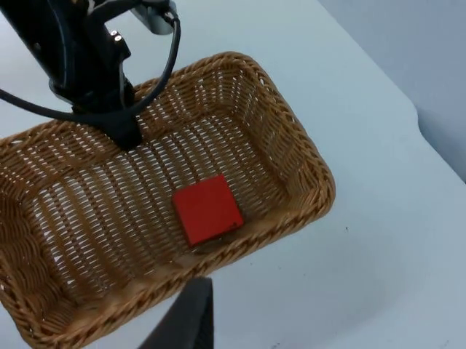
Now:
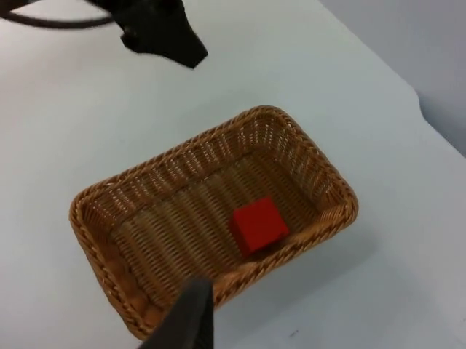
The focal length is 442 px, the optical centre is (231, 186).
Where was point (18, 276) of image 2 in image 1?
out of view
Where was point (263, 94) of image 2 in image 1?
hidden
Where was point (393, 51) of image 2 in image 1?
[395, 64]
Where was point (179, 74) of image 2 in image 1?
hidden
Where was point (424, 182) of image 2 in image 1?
[417, 198]
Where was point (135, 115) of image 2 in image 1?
hidden
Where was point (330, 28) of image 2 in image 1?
[334, 35]
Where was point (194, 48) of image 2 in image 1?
moved
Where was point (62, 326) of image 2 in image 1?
hidden
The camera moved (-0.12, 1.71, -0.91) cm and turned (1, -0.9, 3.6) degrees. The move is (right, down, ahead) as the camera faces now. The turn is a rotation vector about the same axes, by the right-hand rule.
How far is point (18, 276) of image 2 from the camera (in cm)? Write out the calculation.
In image 1: out of view, so can't triangulate
Depth ≈ 52.2 cm
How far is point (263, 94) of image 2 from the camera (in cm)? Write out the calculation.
In image 1: hidden, so can't triangulate
Depth ≈ 67.7 cm
